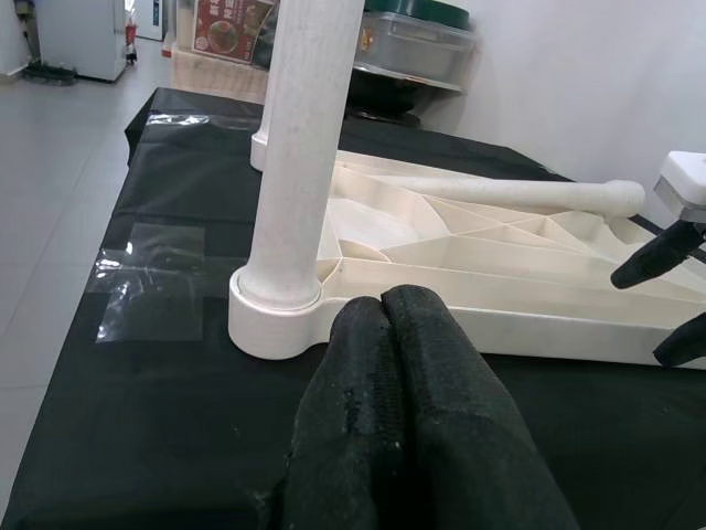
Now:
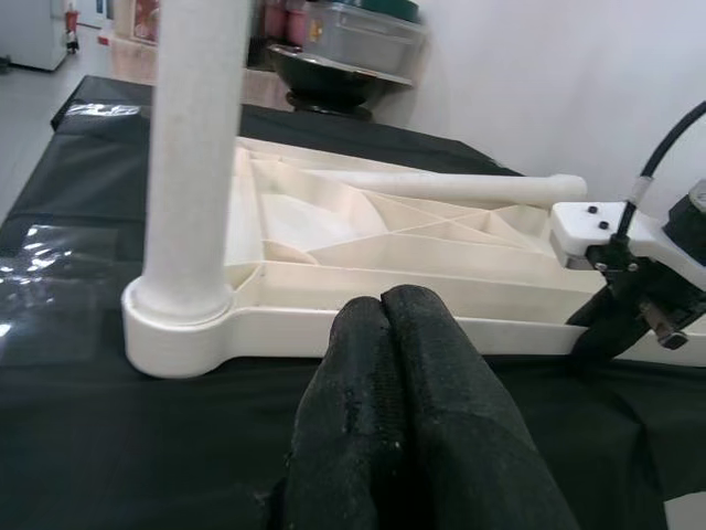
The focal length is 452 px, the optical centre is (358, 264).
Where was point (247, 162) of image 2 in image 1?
hidden
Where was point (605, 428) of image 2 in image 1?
[670, 427]
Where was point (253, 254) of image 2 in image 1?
[332, 251]
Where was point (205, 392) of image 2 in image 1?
[297, 372]
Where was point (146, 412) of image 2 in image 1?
[250, 386]
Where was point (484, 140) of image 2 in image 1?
[534, 146]
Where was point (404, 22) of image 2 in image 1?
[454, 29]
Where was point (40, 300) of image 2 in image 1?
[150, 288]
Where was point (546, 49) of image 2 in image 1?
[601, 54]
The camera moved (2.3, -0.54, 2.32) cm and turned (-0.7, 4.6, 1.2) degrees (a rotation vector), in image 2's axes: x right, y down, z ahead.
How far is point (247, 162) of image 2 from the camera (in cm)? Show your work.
Same point in image 1: hidden, so can't triangulate
Depth ≈ 43.2 cm
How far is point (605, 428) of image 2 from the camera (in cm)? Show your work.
Same point in image 1: (670, 427)
Lens distortion: small
Corrected for the turn = (670, 427) rotated by (0.7, -4.6, -1.2) degrees = (621, 407)
Parallax in y = 407 - 428 = -21 px
Pixels from centre = 407 - 264 = 143 px
Depth = (focal length × move down - pixels from centre × move ahead) / parallax = (452 × (-0.54) - 143 × 2.32) / (-21) = (-244.08 - 331.76) / (-21) = -575.84 / (-21) = 27.4 cm
